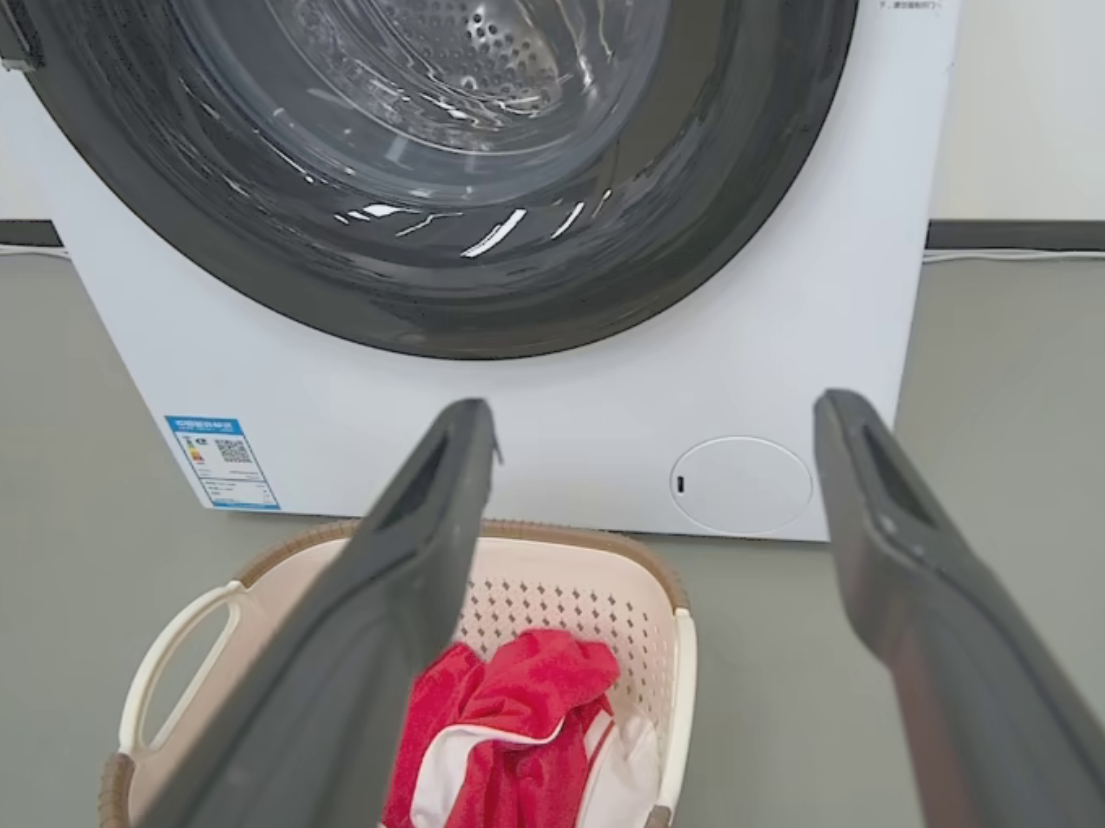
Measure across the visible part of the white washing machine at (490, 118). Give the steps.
Actual size ≈ 62.8 cm
Edges: (7, 118), (941, 118)
Apparent size = 941 − 7 = 934 px
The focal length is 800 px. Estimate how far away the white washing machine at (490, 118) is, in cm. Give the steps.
Distance from the camera = focal length × actual size / apparent size = 800 × 62.8 / 934 = 53.8 cm
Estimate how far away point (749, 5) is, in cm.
45.5
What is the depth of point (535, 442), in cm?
67.9
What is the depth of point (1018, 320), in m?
1.03
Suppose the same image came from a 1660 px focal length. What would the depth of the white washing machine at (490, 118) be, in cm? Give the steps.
Distance from the camera = focal length × actual size / apparent size = 1660 × 62.8 / 934 = 111.6 cm
